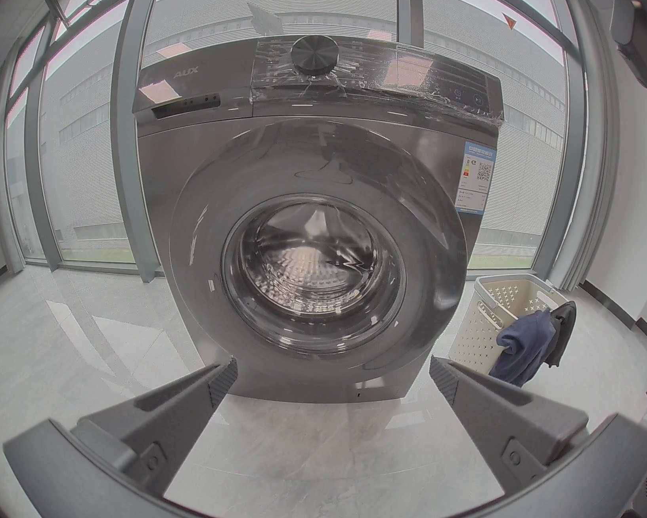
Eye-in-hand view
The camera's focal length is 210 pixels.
| depth of the spot at pixel 186,155 (meters) | 0.25 |
| the spot at pixel 474,147 distance from viewpoint (meters) | 0.24 |
| the spot at pixel 332,143 / the spot at pixel 186,155 distance (meters) | 0.22 |
| farther of the spot at pixel 156,261 and the spot at pixel 358,158 | spot at pixel 156,261 |
| measured depth of the spot at pixel 454,296 (meters) | 0.28 |
| distance from camera to the spot at pixel 332,143 (meters) | 0.21 |
